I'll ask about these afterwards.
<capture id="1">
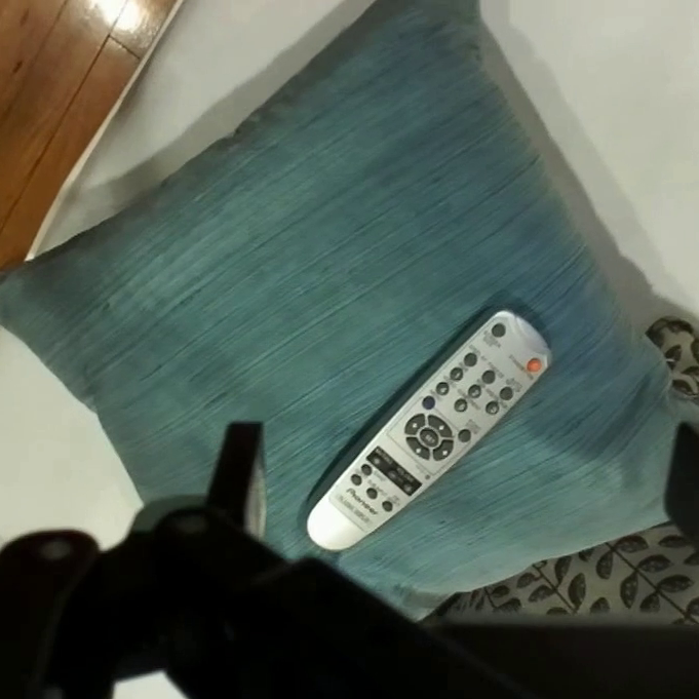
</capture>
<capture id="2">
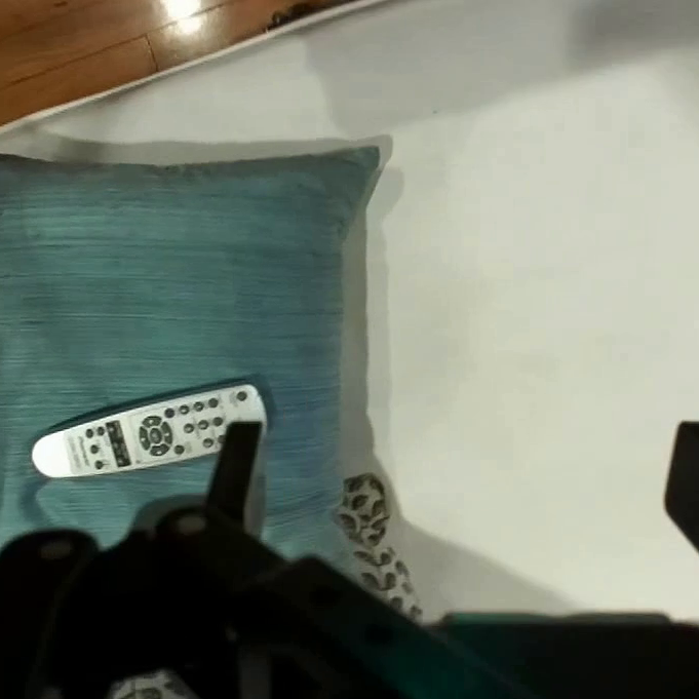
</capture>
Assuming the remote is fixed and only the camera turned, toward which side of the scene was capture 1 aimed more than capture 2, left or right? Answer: Left
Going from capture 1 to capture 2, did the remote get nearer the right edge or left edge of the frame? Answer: Left edge
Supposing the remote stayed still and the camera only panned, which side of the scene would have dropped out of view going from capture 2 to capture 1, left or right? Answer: Right
